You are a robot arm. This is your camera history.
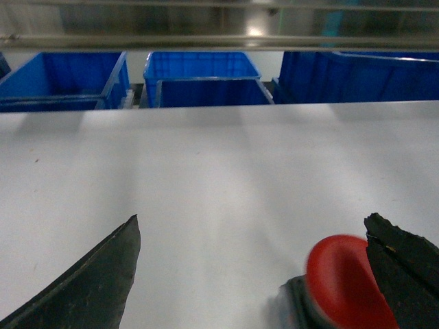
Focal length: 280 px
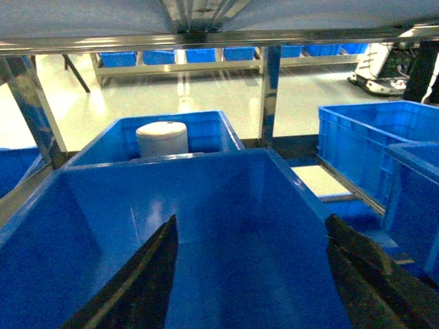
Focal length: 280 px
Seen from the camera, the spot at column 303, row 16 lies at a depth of 0.21 m.
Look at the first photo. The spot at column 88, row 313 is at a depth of 0.07 m.
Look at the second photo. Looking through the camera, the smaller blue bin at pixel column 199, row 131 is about 0.86 m away.
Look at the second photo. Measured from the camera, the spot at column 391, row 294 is 0.07 m away.
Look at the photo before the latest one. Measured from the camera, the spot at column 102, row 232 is 0.20 m away.
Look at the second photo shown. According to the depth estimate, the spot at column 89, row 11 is 0.16 m from the camera.
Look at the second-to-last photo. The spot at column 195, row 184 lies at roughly 0.23 m from the camera.
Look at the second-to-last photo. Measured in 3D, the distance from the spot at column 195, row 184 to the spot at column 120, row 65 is 0.95 m.
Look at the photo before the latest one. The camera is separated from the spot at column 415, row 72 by 0.60 m.
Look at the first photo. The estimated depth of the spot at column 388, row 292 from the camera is 0.09 m.
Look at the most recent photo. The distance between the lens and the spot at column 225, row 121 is 0.77 m.
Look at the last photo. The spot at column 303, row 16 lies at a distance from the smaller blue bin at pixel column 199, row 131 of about 0.67 m.
